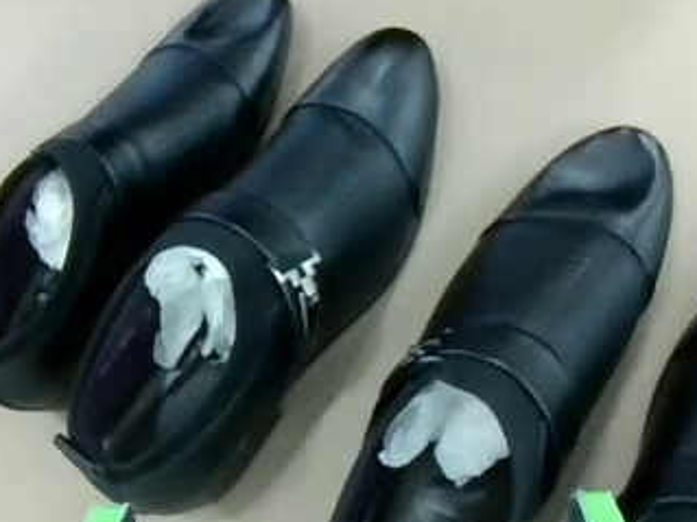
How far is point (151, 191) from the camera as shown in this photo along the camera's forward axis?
0.377m

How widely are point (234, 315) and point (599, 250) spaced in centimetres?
15.8

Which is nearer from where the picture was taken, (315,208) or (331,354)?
(315,208)

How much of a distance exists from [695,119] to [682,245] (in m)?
0.072

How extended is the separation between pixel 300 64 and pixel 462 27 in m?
0.095

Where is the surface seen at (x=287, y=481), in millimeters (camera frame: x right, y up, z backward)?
(-30, -108, -380)

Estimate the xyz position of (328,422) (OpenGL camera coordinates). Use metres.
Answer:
(-0.010, -0.079, -0.385)

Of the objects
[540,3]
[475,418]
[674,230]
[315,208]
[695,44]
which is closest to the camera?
[475,418]

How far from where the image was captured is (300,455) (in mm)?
383

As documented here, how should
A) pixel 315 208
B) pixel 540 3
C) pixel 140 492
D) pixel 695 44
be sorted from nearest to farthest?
1. pixel 140 492
2. pixel 315 208
3. pixel 695 44
4. pixel 540 3

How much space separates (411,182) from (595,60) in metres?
0.130

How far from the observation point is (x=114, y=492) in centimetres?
31.3

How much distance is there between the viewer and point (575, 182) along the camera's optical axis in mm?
361

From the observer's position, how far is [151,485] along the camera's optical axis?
1.032ft

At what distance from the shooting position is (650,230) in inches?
13.57

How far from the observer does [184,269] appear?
32.3 cm

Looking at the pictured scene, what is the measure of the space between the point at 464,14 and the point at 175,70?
6.50 inches

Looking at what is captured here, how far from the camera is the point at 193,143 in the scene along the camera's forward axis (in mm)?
394

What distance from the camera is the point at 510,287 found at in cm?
32.6

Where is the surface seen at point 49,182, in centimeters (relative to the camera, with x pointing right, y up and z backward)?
(-14.1, 3.8, -35.6)

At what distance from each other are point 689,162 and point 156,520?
1.091 ft

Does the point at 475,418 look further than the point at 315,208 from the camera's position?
No

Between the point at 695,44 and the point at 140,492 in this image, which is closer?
the point at 140,492
